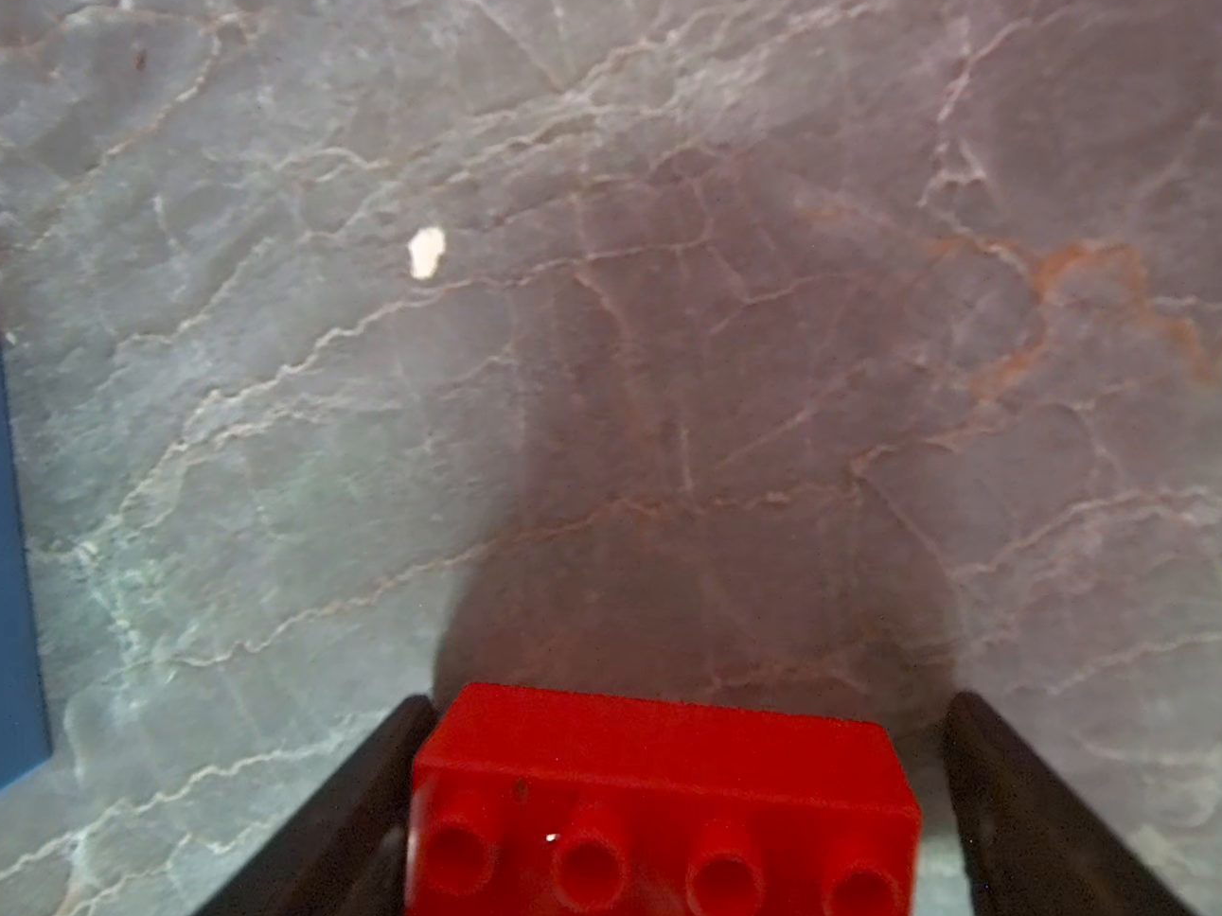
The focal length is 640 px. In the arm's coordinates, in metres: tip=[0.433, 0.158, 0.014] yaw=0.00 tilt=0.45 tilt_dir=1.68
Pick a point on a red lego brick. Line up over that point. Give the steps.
Red lego brick: at (664, 811)
Spot straight below the gripper: (693, 738)
Error right in the image ≈ -0.002 m
Error up in the image ≈ 0.003 m
Image right, in the arm's axes = (cos(yaw), sin(yaw)) = (cos(0.00), sin(0.00)) = (1.000, 0.000)
Image up, in the arm's axes = (-sin(yaw), cos(yaw)) = (0.000, 1.000)
Move = error right × image right + error up × image up = -0.002 × (1.000, 0.000) + 0.003 × (0.000, 1.000) = (-0.002, 0.003) m
New position = tip + move = (0.433, 0.158) + (-0.002, 0.003) = (0.431, 0.161) m
Distance to move = √((-0.002)² + 0.003²) = 0.004 m
Lined up before the move (within 0.02 m)? 0.004 < 0.02, so yes
